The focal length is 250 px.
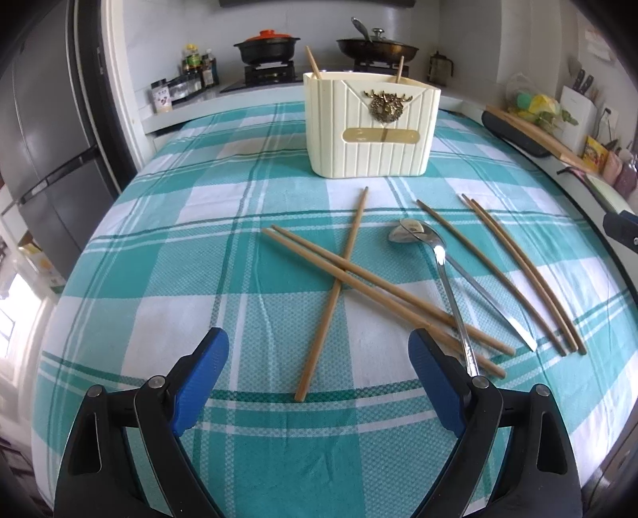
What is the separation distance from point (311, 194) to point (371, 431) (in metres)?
0.237

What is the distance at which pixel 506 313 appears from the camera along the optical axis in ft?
0.519

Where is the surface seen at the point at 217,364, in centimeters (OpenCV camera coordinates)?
(-4.4, 4.4, 9.6)

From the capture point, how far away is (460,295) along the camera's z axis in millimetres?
176

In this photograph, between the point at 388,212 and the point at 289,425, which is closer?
the point at 289,425

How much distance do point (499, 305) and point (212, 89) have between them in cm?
107.8

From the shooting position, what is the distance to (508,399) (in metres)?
0.056

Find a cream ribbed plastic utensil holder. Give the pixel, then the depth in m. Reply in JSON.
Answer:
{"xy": [371, 127], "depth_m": 0.244}

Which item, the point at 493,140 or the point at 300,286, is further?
the point at 493,140

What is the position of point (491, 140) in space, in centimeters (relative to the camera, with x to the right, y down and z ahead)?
(45.9, -32.6, 46.5)

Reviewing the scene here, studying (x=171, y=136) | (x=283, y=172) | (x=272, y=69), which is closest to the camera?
(x=283, y=172)

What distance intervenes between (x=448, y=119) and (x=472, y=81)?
0.512 metres

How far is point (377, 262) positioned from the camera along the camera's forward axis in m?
0.203

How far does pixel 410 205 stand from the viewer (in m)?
0.257

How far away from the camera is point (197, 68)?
727 mm

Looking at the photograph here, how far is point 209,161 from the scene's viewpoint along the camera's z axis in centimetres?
35.4

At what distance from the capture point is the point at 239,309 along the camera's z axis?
0.175 m

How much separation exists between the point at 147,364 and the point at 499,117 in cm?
84.5
